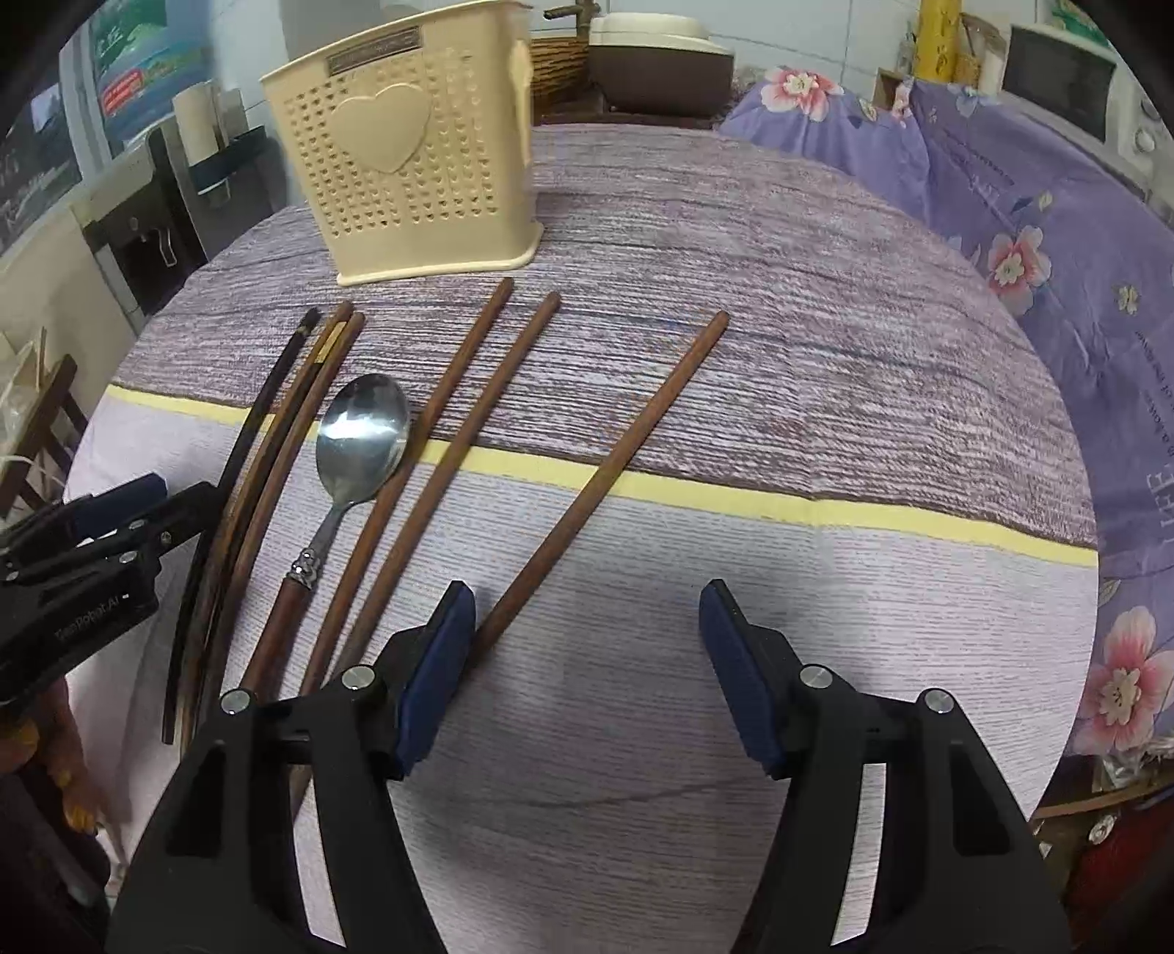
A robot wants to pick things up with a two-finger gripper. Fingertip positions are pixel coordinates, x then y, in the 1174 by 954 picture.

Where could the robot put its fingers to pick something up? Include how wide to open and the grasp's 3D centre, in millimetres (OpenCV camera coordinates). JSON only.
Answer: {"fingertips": [[309, 437], [444, 456]], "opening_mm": 68, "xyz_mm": [-84, -11, 158]}

